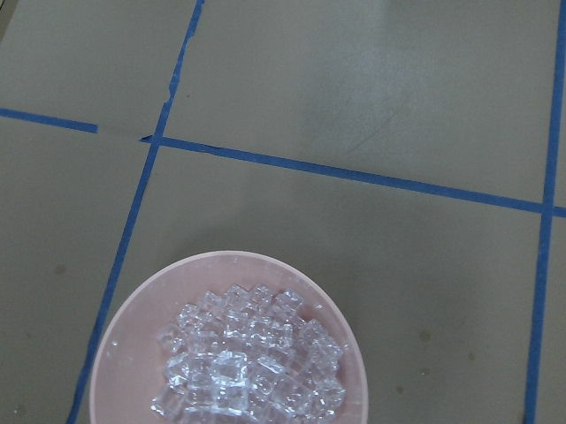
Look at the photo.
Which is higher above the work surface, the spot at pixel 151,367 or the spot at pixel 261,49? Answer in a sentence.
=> The one that's higher is the spot at pixel 151,367.
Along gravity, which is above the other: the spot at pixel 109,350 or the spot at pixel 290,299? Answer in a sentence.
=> The one that's higher is the spot at pixel 109,350.
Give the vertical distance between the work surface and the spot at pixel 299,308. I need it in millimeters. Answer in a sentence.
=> Measured up from the work surface, the spot at pixel 299,308 is at 40 millimeters.
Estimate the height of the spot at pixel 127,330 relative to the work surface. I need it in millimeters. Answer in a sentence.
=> Relative to the work surface, the height of the spot at pixel 127,330 is 79 millimeters.
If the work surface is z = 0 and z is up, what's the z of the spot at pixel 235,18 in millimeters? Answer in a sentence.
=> Measured up from the work surface, the spot at pixel 235,18 is at 0 millimeters.
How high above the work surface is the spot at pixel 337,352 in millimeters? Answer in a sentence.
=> The spot at pixel 337,352 is 56 millimeters above the work surface.
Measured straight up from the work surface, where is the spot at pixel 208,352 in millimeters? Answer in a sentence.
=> Measured up from the work surface, the spot at pixel 208,352 is at 40 millimeters.
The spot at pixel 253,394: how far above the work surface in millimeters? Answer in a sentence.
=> Measured up from the work surface, the spot at pixel 253,394 is at 47 millimeters.
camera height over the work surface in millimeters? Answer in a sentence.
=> The camera is 406 millimeters above the work surface.
